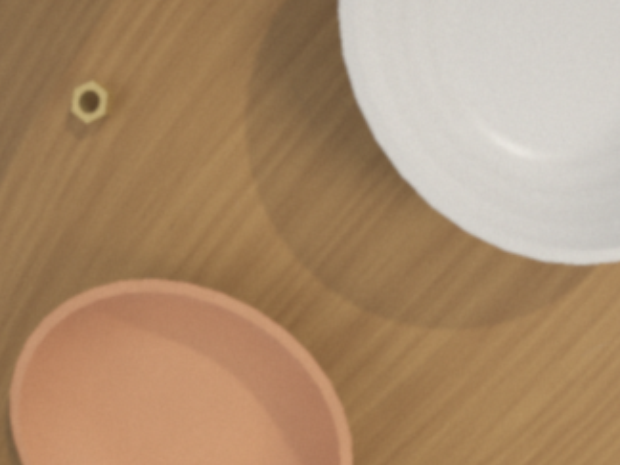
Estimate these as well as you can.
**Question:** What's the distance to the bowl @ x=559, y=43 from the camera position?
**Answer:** It's roughly 0.13m from the lens.

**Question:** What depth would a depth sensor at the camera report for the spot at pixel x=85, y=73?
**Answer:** Maybe 0.15m.

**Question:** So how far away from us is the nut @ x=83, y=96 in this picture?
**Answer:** 0.14m, roughly.

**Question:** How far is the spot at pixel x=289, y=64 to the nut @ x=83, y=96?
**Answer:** I get 0.05m.

